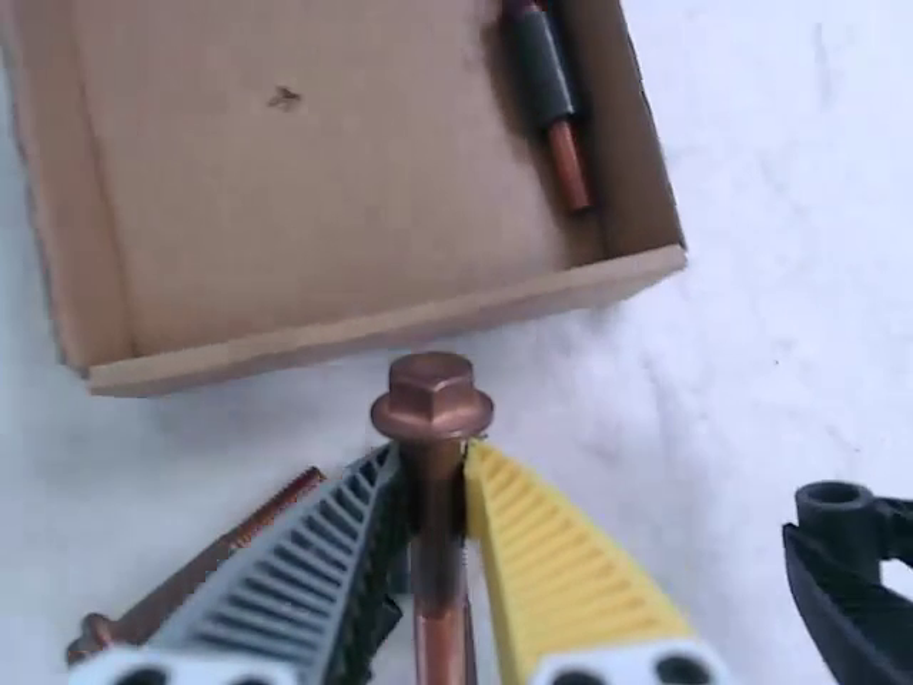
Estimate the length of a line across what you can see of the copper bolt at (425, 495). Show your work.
Physical span ≈ 5.7 cm
Opposite edges: (416, 638), (436, 352)
Apparent span = sqrt((436 - 416)^2 + (638 - 352)^2) = 287 px
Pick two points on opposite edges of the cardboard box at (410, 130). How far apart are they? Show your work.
Physical span ≈ 16.1 cm
Opposite edges: (34, 205), (641, 85)
Apparent span = sqrt((641 - 34)^2 + (205 - 85)^2) = 619 px
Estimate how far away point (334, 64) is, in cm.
21.6
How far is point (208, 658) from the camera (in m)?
0.079
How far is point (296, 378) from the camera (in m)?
0.195
